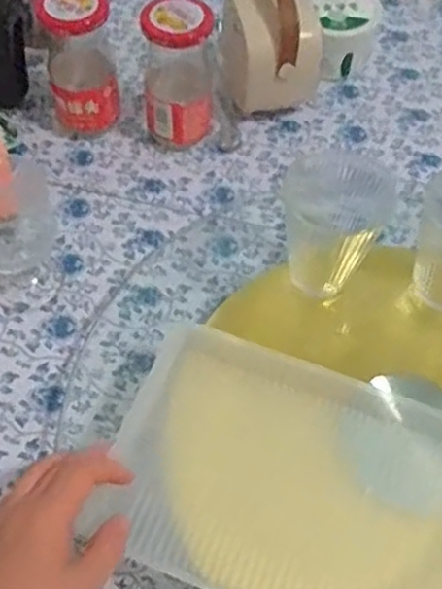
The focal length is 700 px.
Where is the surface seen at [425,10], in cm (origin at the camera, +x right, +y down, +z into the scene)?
(23.0, -31.9, 79.7)

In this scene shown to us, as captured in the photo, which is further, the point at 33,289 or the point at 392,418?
the point at 33,289

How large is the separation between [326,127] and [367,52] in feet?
0.42

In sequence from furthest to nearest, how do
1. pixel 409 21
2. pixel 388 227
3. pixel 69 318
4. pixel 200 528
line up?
pixel 409 21, pixel 388 227, pixel 69 318, pixel 200 528

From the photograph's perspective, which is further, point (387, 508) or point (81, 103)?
point (81, 103)

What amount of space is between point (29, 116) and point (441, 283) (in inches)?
16.03

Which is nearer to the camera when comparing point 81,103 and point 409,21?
point 81,103

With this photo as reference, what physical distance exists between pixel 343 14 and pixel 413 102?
0.363 feet

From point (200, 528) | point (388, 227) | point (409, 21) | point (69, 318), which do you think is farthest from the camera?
point (409, 21)

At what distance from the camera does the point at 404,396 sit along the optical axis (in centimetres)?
47.1

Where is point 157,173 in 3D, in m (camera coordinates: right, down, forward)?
(-0.057, -0.110, 0.638)

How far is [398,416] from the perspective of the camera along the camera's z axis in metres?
0.46

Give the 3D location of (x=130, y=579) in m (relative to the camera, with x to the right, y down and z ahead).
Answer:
(-0.057, 0.181, 0.440)

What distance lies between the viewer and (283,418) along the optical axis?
1.537 feet

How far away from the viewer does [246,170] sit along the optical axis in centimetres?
64.4

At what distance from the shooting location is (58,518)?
1.172 feet

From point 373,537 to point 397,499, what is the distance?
0.101ft

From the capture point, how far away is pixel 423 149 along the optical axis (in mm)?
669

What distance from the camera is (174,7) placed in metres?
0.58

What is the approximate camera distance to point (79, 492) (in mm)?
373

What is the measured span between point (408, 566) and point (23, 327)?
12.77 inches

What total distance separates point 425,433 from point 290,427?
0.09 metres

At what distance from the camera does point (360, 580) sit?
417 mm
